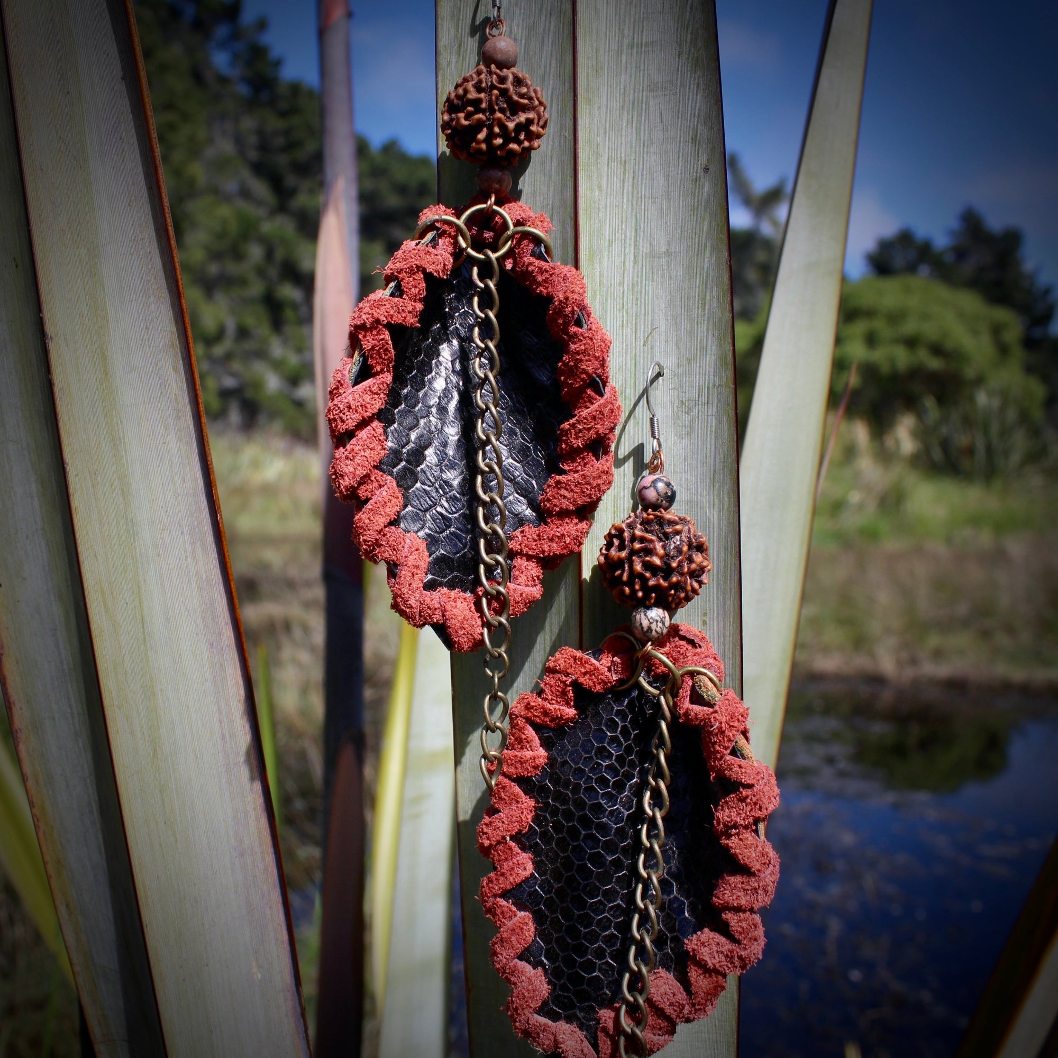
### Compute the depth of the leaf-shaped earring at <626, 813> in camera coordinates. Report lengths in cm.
16.8 centimeters

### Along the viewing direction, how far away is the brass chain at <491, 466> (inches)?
6.5 inches

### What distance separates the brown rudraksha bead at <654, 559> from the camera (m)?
0.159 meters

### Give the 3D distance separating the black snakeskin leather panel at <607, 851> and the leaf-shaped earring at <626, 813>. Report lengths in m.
0.008 meters

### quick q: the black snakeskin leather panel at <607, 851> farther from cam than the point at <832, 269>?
No

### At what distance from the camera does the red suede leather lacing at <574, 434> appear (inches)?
6.5 inches

